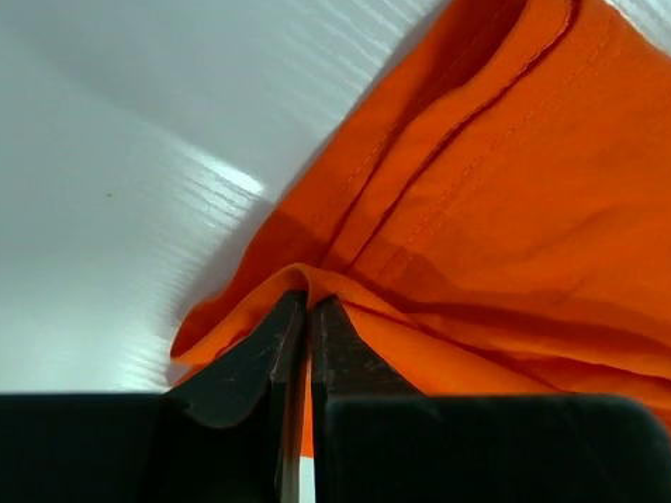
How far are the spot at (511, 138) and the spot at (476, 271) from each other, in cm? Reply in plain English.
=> The distance from the spot at (511, 138) to the spot at (476, 271) is 4.9 cm.
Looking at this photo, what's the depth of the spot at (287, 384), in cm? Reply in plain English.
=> The estimated depth of the spot at (287, 384) from the camera is 9.5 cm.
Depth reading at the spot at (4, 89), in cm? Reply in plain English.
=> In camera coordinates, the spot at (4, 89) has a depth of 13.4 cm.
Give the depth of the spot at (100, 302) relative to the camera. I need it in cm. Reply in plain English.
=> The spot at (100, 302) is at a depth of 17.9 cm.
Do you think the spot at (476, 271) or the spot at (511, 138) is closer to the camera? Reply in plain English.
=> Comparing the spot at (476, 271) with the spot at (511, 138), the nearer to the camera is the spot at (511, 138).
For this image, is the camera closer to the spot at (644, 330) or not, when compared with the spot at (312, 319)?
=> nope
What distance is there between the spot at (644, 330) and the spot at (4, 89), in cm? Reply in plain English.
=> In the real scene, the spot at (644, 330) and the spot at (4, 89) are separated by 23.8 cm, point to point.
